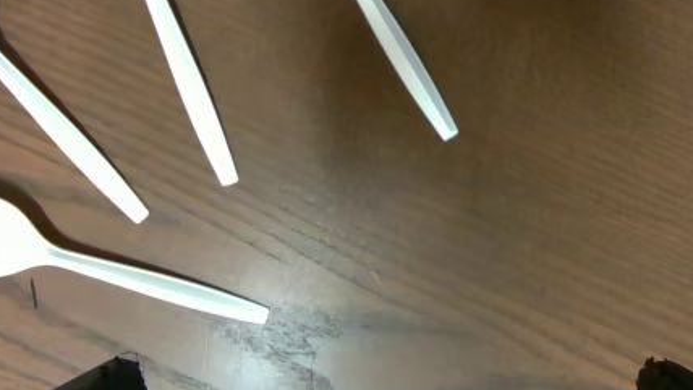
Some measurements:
1. Find the depth of pixel x=421, y=264. Measure in inches.
9.7
2. How far does the camera sit from pixel x=384, y=148 in inches?
9.5
3. Estimate the distance between the camera and pixel x=653, y=327. Measure in inches.
9.5
4. How far are pixel x=653, y=327 and pixel x=421, y=264 from each other in inches?
4.6
5. Can you tell how far pixel x=112, y=31 is from the camera in inches?
9.6
6. What is the depth value of pixel x=34, y=127 in inches?
9.8
